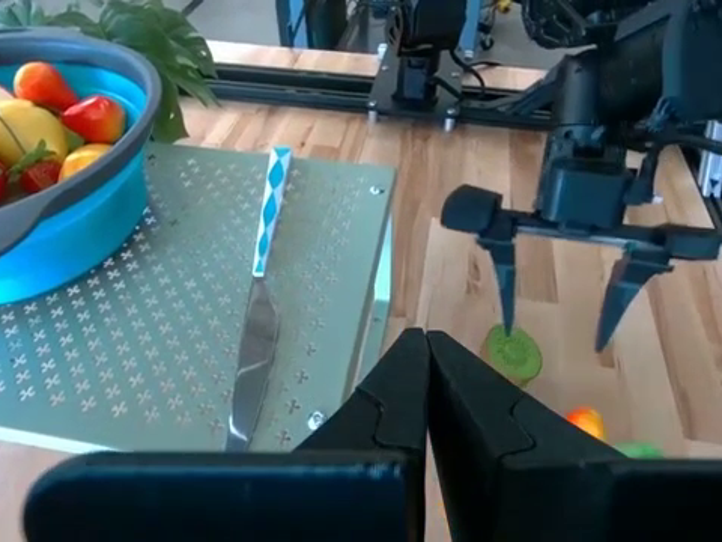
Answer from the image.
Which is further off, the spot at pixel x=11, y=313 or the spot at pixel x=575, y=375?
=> The spot at pixel x=575, y=375
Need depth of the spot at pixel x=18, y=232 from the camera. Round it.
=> 0.20m
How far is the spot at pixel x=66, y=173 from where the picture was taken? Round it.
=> 0.26m
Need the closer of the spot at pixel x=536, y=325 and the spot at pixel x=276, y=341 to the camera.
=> The spot at pixel x=276, y=341
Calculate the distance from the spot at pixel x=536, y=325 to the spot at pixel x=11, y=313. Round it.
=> 0.39m
